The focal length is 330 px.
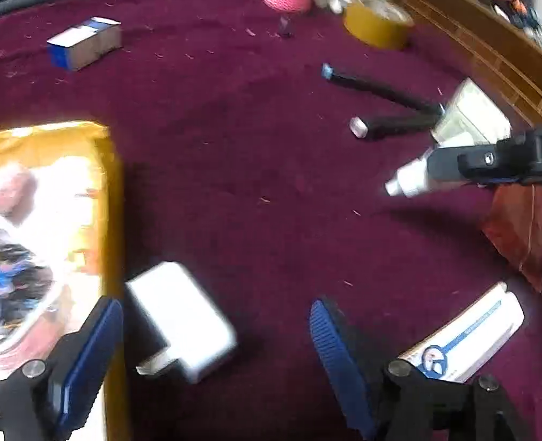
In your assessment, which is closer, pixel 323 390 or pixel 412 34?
pixel 323 390

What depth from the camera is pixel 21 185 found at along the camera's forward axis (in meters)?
0.171

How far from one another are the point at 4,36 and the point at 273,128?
1.576ft

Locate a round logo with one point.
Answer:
(434, 361)

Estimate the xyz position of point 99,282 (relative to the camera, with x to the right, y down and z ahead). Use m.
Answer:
(-0.070, 0.026, 0.122)

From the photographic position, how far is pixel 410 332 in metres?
0.181

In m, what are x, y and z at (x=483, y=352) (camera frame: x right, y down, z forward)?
(0.133, 0.079, 0.159)

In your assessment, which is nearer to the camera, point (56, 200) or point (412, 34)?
point (56, 200)

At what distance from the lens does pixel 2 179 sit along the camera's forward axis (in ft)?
0.518

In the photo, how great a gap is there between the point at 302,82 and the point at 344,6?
31.1 cm

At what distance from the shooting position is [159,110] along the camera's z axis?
0.848ft

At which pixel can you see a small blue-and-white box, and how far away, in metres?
(85, 42), 0.274 metres

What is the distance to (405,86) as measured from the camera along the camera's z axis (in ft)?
1.209

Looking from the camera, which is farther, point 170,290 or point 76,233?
point 76,233

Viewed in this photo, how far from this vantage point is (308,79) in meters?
0.328

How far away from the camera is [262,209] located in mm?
215

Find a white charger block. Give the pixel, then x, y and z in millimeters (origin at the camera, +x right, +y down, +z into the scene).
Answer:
(184, 328), at (-34, 44, 126)

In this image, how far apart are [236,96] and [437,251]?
0.706 feet

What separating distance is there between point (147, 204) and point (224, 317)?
0.290ft

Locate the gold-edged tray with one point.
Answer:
(111, 186)

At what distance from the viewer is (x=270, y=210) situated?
8.50 inches

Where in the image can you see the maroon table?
(246, 153)
